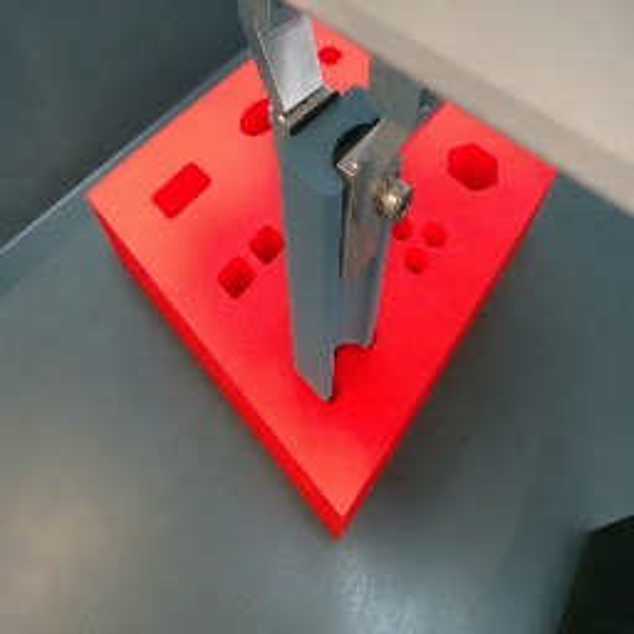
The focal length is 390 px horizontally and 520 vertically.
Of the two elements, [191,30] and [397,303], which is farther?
[191,30]

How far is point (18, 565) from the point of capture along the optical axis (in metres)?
0.212

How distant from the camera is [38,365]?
0.262 metres

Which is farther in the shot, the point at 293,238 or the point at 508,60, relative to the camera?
the point at 293,238

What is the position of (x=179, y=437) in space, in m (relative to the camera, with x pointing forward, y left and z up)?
(0.240, 0.081, -0.056)

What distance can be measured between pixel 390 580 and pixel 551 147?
0.191 m

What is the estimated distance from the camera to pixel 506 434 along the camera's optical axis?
0.236m

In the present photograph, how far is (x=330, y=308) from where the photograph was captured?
0.153 m

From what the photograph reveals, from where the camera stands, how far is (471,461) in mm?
229

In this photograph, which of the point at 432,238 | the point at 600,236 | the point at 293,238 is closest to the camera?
the point at 293,238

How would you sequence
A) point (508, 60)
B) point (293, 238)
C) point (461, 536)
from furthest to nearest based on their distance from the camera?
point (461, 536) → point (293, 238) → point (508, 60)

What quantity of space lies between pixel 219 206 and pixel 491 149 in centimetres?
18.8

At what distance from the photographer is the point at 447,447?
9.19 inches

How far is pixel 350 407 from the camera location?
193 millimetres

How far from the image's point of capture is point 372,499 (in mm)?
223

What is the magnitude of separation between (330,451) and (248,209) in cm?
12.8

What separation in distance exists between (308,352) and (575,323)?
0.205 meters

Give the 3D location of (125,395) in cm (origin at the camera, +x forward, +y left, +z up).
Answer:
(25.2, 12.1, -3.8)

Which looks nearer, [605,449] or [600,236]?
[605,449]

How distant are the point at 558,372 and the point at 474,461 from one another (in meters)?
0.078

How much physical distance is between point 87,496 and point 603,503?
0.298 m

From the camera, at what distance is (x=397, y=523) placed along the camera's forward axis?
0.710ft

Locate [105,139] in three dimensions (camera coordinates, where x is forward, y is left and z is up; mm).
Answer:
(336, 180, 117)
